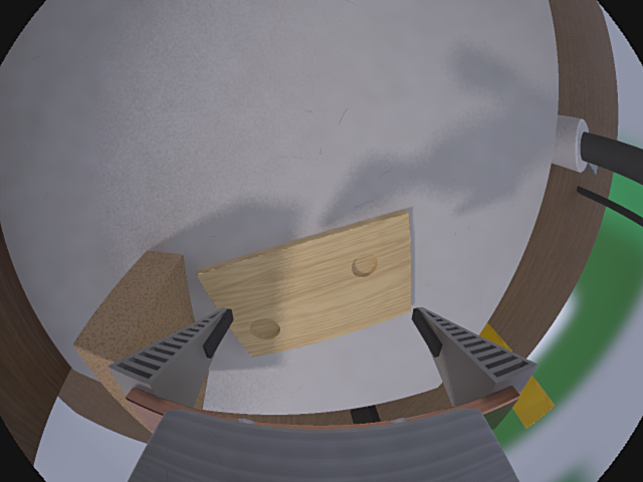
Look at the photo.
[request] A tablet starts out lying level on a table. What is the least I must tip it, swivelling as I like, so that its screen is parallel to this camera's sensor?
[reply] 27 degrees
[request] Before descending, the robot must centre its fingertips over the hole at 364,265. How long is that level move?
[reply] 49 millimeters
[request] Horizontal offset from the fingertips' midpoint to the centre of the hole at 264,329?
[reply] 89 millimeters
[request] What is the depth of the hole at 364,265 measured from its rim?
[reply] 5 millimeters
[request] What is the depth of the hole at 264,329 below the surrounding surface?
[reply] 7 millimeters
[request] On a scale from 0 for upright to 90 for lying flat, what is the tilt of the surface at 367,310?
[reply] 90 degrees
